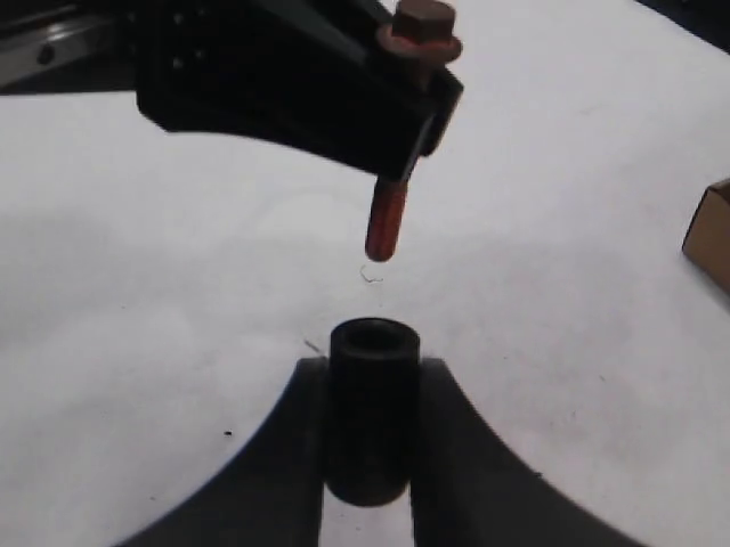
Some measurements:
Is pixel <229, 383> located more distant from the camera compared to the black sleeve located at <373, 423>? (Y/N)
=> Y
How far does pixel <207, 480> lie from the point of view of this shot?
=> 26.5 cm
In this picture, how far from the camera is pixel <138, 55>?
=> 13.2 cm
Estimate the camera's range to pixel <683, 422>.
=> 26.1 cm
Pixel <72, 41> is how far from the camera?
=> 12.6 cm
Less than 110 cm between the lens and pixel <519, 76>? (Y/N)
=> Y
